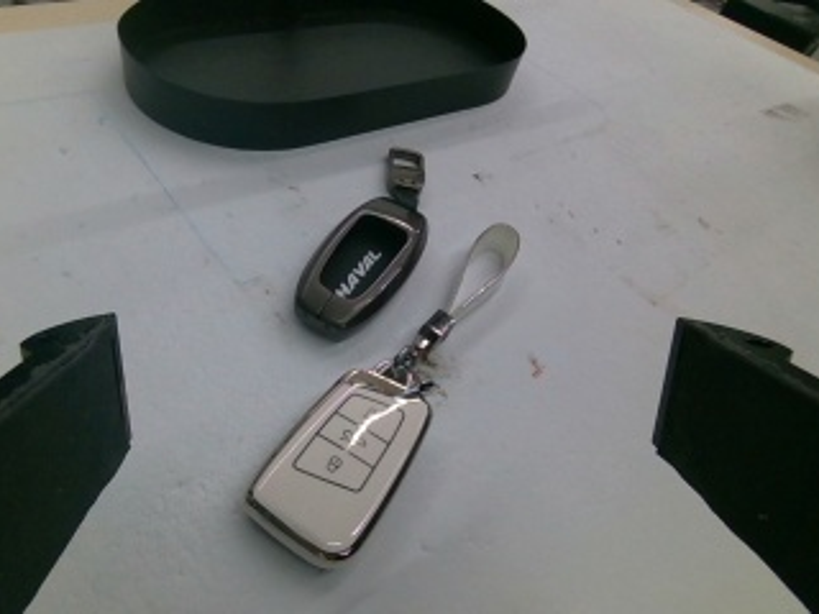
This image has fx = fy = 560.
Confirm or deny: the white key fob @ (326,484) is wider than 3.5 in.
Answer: No.
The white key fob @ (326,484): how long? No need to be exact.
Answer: ~3 in.
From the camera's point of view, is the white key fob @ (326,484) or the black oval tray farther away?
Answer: The black oval tray.
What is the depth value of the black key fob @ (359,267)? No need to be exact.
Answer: ~10 in.
